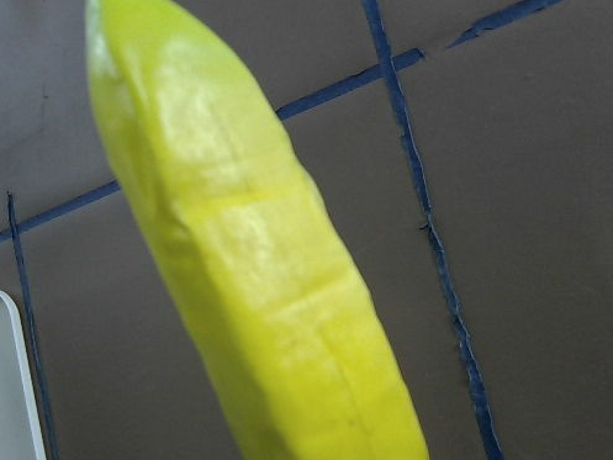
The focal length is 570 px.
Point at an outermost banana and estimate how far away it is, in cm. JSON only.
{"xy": [268, 290], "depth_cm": 13.1}
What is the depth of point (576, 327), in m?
0.336
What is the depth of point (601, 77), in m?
0.330
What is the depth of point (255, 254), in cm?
13.2
